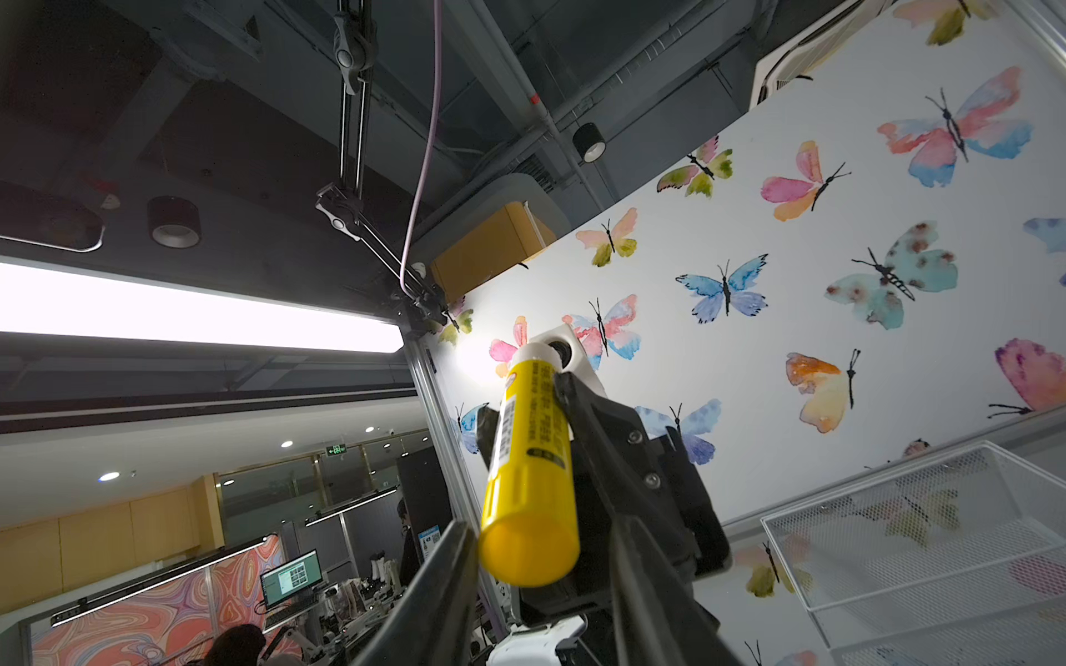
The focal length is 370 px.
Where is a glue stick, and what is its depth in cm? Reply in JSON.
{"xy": [527, 544], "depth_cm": 9.2}
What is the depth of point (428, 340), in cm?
80.2
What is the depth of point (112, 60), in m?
1.566
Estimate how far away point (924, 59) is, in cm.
52.7
